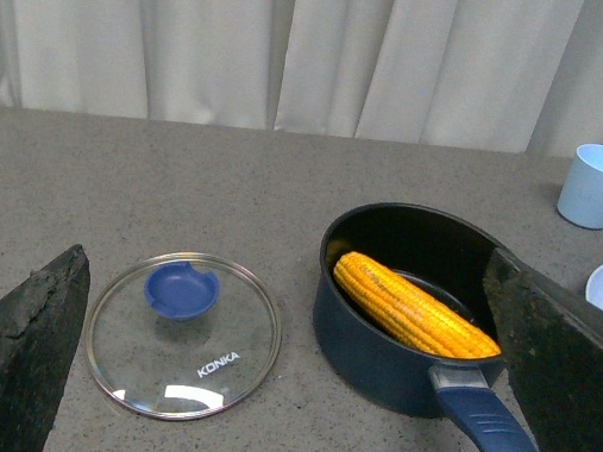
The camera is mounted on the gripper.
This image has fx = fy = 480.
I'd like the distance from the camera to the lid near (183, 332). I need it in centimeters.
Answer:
41.5 centimeters
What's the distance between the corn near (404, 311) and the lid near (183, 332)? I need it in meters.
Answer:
0.187 meters
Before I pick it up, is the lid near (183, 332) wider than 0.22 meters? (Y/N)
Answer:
N
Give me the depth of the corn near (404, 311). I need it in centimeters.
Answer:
37.5 centimeters
